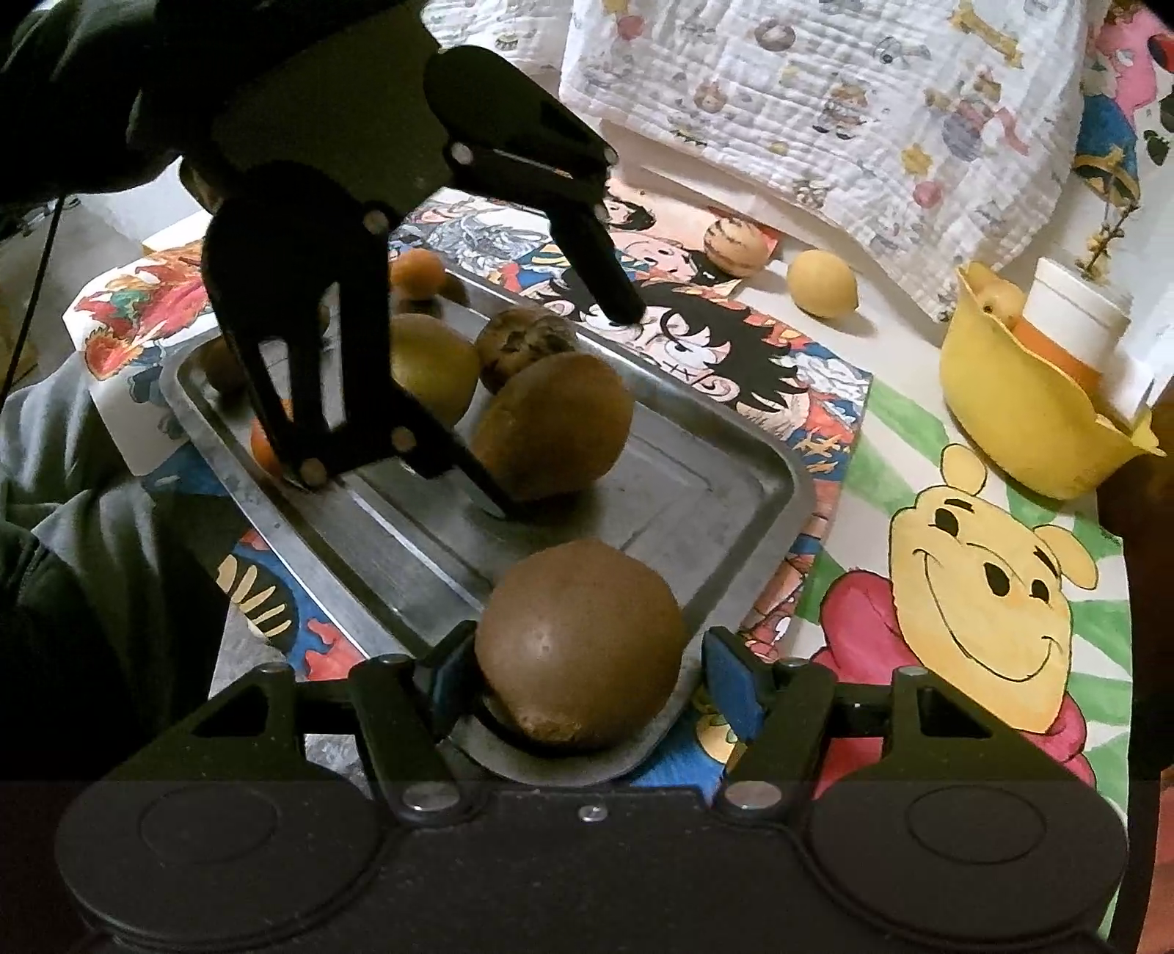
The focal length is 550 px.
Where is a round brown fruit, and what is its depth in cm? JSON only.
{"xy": [580, 650], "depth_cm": 11.6}
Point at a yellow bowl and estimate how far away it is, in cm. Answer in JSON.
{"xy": [1028, 412], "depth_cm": 26.9}
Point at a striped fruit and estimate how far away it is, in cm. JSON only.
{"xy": [738, 246], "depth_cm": 40.3}
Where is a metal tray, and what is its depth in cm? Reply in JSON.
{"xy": [742, 470], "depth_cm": 26.1}
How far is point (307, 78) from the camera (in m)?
0.100
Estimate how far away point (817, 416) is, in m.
0.313
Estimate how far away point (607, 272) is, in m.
0.198
